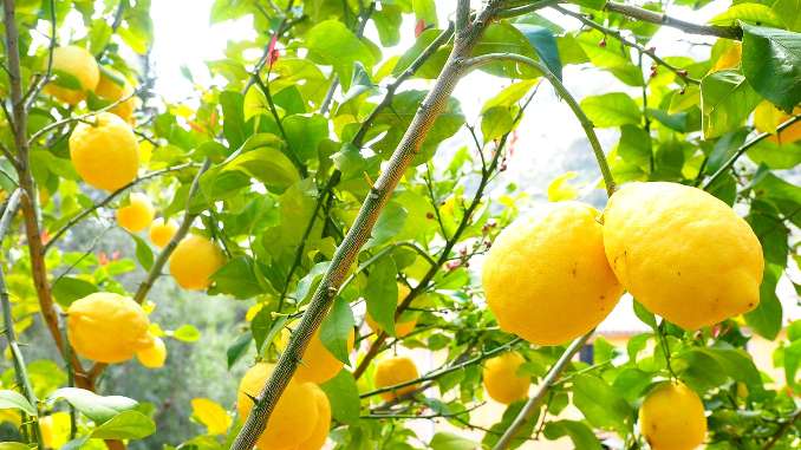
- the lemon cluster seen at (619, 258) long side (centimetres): 15
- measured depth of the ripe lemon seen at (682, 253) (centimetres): 56
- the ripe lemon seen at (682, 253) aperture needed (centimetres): 7
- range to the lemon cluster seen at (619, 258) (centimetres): 58
